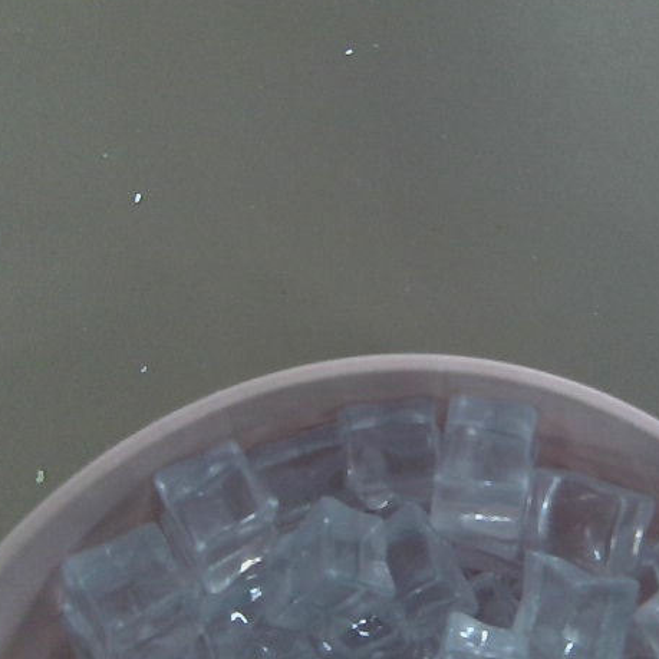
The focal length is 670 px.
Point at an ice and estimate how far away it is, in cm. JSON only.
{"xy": [220, 510], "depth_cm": 14.4}
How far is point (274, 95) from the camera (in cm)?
24.5
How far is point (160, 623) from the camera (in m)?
0.146
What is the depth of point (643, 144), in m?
0.255
